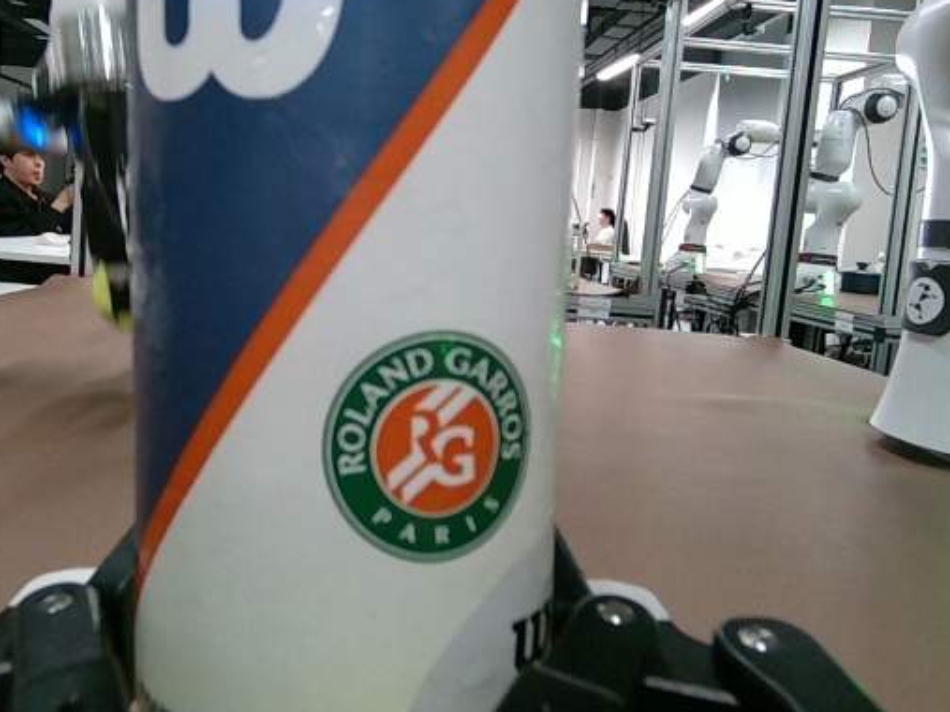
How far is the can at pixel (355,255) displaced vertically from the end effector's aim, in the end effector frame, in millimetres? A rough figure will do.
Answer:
Up: 72 millimetres
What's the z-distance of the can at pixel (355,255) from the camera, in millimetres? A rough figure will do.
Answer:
Approximately 84 millimetres
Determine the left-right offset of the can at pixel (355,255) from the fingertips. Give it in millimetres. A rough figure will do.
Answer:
Right: 6 millimetres
